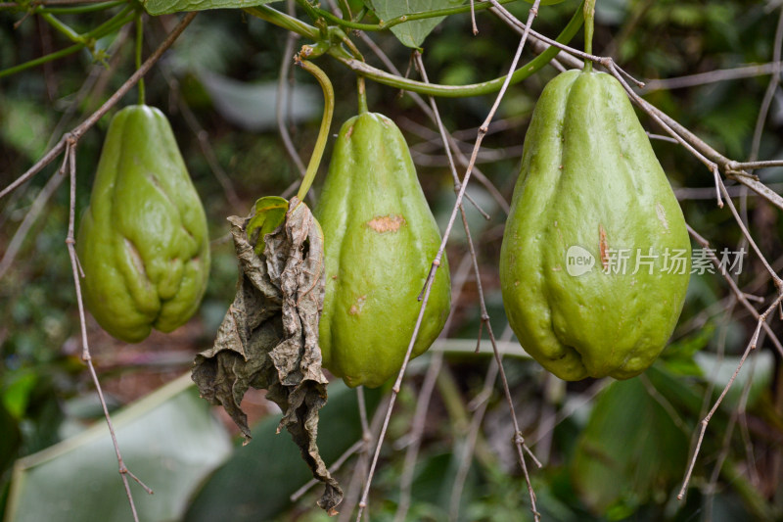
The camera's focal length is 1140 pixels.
The chayote fruit at column 591, row 235 less wide than 6.3 centimetres? Reply YES or NO.
NO
How much length does the curled dry leaf at column 275, row 333 have in centimeters? Reply in plain English.
It measures roughly 14.3 centimetres.
Give an estimate of the overall length of the chayote fruit at column 591, row 235. Use centimeters. Reply in plain English.
Maybe 13.5 centimetres.
